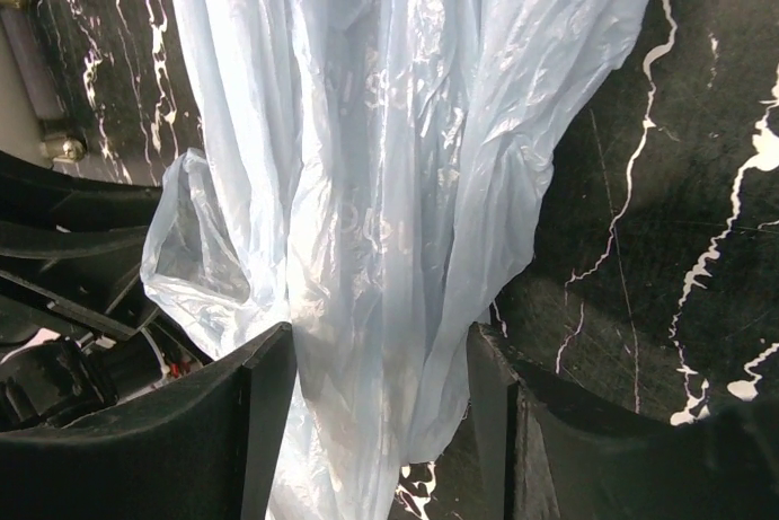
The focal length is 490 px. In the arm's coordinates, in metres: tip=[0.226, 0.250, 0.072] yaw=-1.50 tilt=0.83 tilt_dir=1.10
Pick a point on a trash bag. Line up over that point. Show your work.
Trash bag: at (388, 107)
Where the gripper would land: (378, 333)
Gap right in the picture ≈ 0.000 m
Gap up in the picture ≈ 0.065 m
Picture right, in the arm's axes = (cos(yaw), sin(yaw)) = (cos(-1.50), sin(-1.50)) = (0.071, -0.997)
Picture up, in the arm's axes = (-sin(yaw), cos(yaw)) = (0.997, 0.071)
Move = gap right × picture right + gap up × picture up = 0.000 × (0.071, -0.997) + 0.065 × (0.997, 0.071) = (0.065, 0.005) m
New position = tip + move = (0.226, 0.250) + (0.065, 0.005) = (0.291, 0.255) m
Length of the move = √(0.065² + 0.005²) = 0.065 m
Lined up to begin with (within 0.02 m)? 0.065 ≥ 0.02, so no
